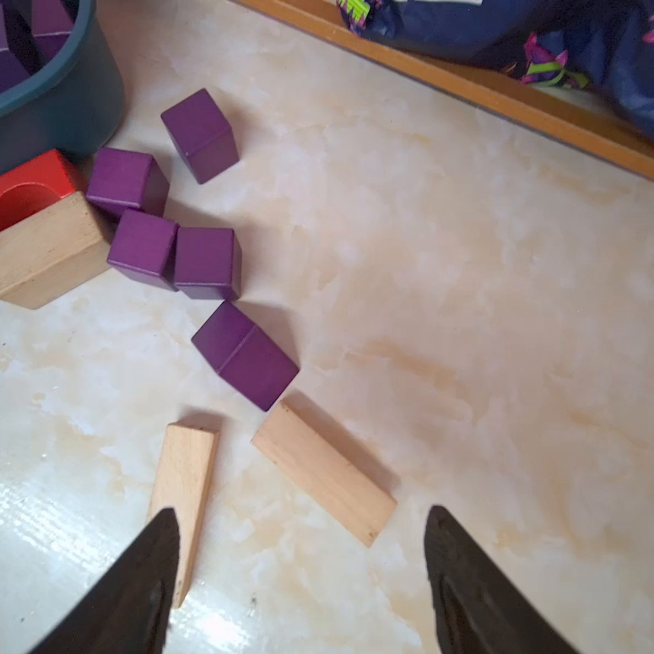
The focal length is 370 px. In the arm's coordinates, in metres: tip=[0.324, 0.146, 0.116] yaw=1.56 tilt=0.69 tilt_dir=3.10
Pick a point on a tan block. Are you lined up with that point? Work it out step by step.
Tan block: at (324, 473)
Going straight down, the gripper lands at: (294, 472)
Offset right in the picture ≈ 0.015 m
Offset up in the picture ≈ 0.000 m
Picture right, in the arm's axes = (cos(yaw), sin(yaw)) = (cos(1.56), sin(1.56)) = (0.011, 1.000)
Picture up, in the arm's axes = (-sin(yaw), cos(yaw)) = (-1.000, 0.011)
Move = offset right * picture right + offset up * picture up = 0.015 * (0.011, 1.000) + 0.000 * (-1.000, 0.011) = (0.000, 0.015) m
Target = tip + move = (0.324, 0.146) + (0.000, 0.015) = (0.324, 0.161) m
Length of the move = sqrt(0.000^2 + 0.015^2) = 0.015 m
Lined up (within 0.02 m)? 0.015 < 0.02, so yes
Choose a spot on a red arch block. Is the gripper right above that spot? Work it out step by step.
Red arch block: at (19, 194)
Going straight down, the gripper lands at: (294, 472)
Offset right in the picture ≈ -0.148 m
Offset up in the picture ≈ 0.132 m
Picture right, in the arm's axes = (cos(yaw), sin(yaw)) = (cos(1.56), sin(1.56)) = (0.011, 1.000)
Picture up, in the arm's axes = (-sin(yaw), cos(yaw)) = (-1.000, 0.011)
Move = offset right * picture right + offset up * picture up = -0.148 * (0.011, 1.000) + 0.132 * (-1.000, 0.011) = (-0.134, -0.147) m
Target = tip + move = (0.324, 0.146) + (-0.134, -0.147) = (0.190, -0.001) m
Length of the move = sqrt((-0.134)^2 + (-0.147)^2) = 0.199 m
Lined up (within 0.02 m)? 0.199 >= 0.02, so no
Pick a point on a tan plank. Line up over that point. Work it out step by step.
Tan plank: at (181, 486)
Going straight down, the gripper lands at: (294, 472)
Offset right in the picture ≈ -0.055 m
Offset up in the picture ≈ -0.006 m
Picture right, in the arm's axes = (cos(yaw), sin(yaw)) = (cos(1.56), sin(1.56)) = (0.011, 1.000)
Picture up, in the arm's axes = (-sin(yaw), cos(yaw)) = (-1.000, 0.011)
Move = offset right * picture right + offset up * picture up = -0.055 * (0.011, 1.000) + (-0.006) * (-1.000, 0.011) = (0.005, -0.055) m
Target = tip + move = (0.324, 0.146) + (0.005, -0.055) = (0.329, 0.091) m
Length of the move = sqrt(0.005^2 + (-0.055)^2) = 0.055 m
Lined up to begin with (within 0.02 m)? 0.055 >= 0.02, so no
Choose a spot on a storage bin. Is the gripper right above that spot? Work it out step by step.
Storage bin: at (41, 120)
Going straight down, the gripper lands at: (294, 472)
Offset right in the picture ≈ -0.125 m
Offset up in the picture ≈ 0.156 m
Picture right, in the arm's axes = (cos(yaw), sin(yaw)) = (cos(1.56), sin(1.56)) = (0.011, 1.000)
Picture up, in the arm's axes = (-sin(yaw), cos(yaw)) = (-1.000, 0.011)
Move = offset right * picture right + offset up * picture up = -0.125 * (0.011, 1.000) + 0.156 * (-1.000, 0.011) = (-0.157, -0.123) m
Target = tip + move = (0.324, 0.146) + (-0.157, -0.123) = (0.167, 0.023) m
Length of the move = sqrt((-0.157)^2 + (-0.123)^2) = 0.199 m
Lined up (within 0.02 m)? 0.199 >= 0.02, so no
